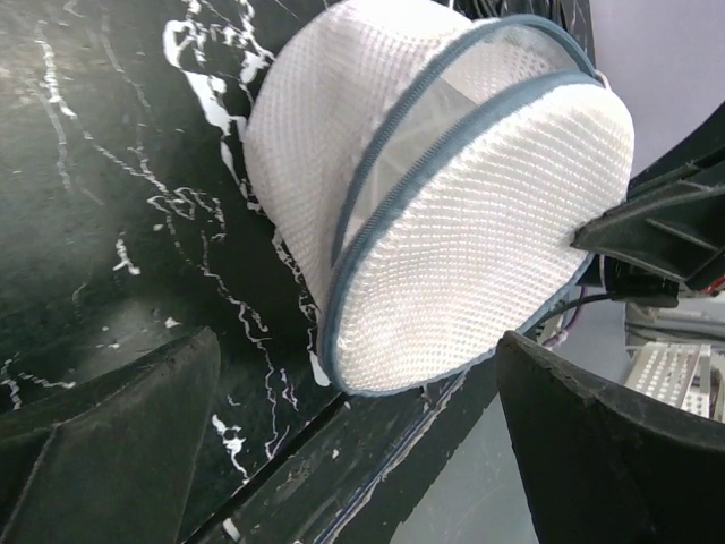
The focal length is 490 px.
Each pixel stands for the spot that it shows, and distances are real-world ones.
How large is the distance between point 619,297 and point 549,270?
23.7 cm

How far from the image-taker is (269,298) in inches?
10.18

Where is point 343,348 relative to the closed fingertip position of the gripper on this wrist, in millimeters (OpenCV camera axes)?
(-5, 9, 34)

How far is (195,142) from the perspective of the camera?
0.733 ft

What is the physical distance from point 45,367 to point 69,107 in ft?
0.326

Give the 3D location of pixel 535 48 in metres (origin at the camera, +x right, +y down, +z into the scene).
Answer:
(0.060, -0.077, 0.169)

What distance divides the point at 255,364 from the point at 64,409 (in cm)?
17.3

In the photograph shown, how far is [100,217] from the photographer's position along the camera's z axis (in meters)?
0.195

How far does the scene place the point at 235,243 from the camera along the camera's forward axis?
24.1 cm

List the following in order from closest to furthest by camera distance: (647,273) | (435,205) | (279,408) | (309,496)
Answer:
(435,205) < (279,408) < (309,496) < (647,273)

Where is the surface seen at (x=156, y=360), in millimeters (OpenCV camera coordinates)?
(-47, 20, 110)

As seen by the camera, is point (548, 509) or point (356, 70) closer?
point (548, 509)

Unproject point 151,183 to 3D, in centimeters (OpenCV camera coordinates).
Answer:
(-9.1, -3.8, 20.9)

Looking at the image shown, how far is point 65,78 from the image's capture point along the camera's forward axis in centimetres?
18.3

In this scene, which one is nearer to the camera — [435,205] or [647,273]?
[435,205]

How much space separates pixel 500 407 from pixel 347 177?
358 millimetres

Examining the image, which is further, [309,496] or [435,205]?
[309,496]

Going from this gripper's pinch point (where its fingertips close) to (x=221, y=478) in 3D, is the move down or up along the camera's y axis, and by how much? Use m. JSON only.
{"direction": "down", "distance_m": 0.084}

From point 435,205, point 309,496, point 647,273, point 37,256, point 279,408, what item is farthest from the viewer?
point 647,273

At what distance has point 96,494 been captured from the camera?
3.17 inches

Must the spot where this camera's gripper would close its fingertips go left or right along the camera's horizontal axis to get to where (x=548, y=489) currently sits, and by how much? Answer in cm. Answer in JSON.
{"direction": "right", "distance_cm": 4.3}

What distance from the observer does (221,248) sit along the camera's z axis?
23.6 cm

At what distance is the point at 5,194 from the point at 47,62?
0.051m

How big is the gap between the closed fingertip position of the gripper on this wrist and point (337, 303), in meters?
0.021

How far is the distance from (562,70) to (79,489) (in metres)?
0.169

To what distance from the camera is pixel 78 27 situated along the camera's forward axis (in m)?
0.186

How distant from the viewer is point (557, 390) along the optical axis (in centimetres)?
10.1
